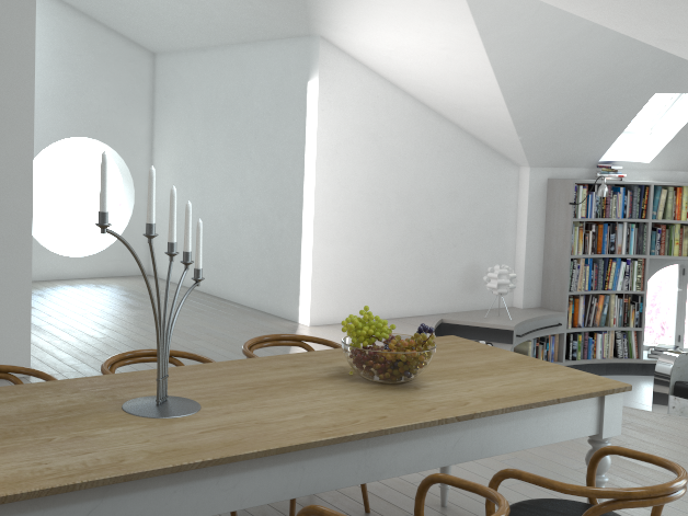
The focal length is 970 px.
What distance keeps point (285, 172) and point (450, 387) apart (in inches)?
219

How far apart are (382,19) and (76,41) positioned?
445cm

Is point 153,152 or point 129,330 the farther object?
point 153,152

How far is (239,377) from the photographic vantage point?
12.2 feet

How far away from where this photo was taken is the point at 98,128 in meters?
10.9

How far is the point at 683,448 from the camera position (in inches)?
229

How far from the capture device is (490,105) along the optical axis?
872 cm

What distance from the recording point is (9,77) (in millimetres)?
6283

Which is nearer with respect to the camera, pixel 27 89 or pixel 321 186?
pixel 27 89

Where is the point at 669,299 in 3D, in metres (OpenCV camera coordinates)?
(8.52, 1.07, 26.21)

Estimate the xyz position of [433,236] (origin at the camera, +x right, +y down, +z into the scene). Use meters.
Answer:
(0.87, -0.22, 9.61)

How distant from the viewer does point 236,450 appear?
2.87m

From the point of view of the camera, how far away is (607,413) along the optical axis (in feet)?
12.7

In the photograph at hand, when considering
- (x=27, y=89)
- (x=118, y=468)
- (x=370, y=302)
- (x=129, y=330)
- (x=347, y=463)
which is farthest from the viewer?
(x=370, y=302)

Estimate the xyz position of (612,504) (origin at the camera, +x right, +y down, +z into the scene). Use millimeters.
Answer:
(787, 722, 2956)

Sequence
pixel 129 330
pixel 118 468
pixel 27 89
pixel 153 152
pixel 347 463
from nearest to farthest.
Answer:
1. pixel 118 468
2. pixel 347 463
3. pixel 27 89
4. pixel 129 330
5. pixel 153 152

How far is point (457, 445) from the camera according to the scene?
3.43 meters

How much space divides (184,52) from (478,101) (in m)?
3.60

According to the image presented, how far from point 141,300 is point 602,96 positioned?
4.86 metres

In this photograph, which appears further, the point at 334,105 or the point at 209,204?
the point at 209,204

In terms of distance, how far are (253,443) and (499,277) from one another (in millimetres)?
6843

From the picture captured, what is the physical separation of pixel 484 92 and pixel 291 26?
1.80m

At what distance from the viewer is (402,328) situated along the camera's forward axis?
8970mm
